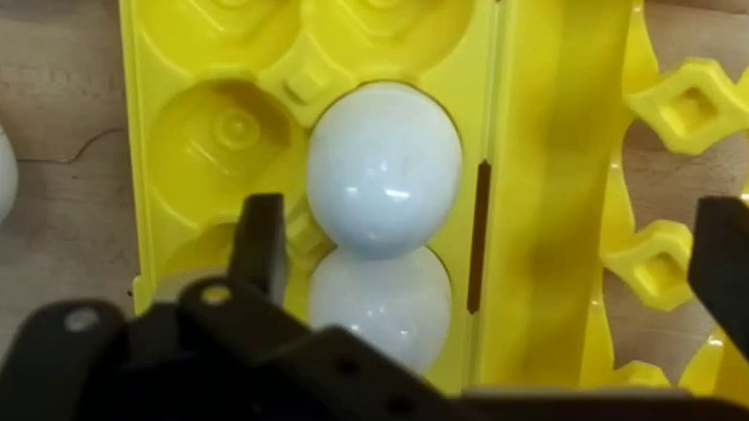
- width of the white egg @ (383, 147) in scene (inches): 1.7
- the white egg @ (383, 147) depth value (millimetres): 202
